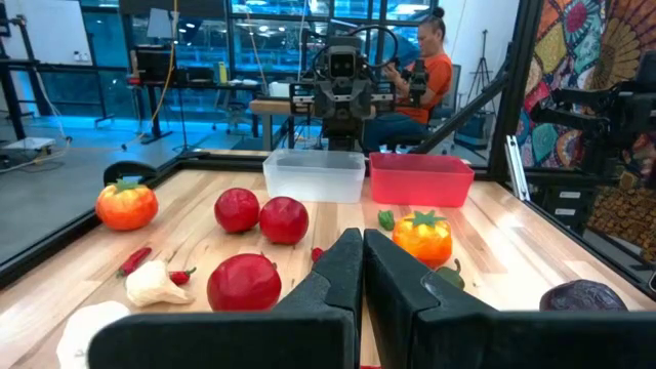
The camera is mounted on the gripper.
**Question:** If only the garlic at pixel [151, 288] can be moved, which way, left or right, should it go in the camera image to line up with the gripper?
**Answer:** Right.

**Question:** Suppose the garlic gets bumped rightward in the photo. Does that move it toward the centre?
**Answer:** Yes.

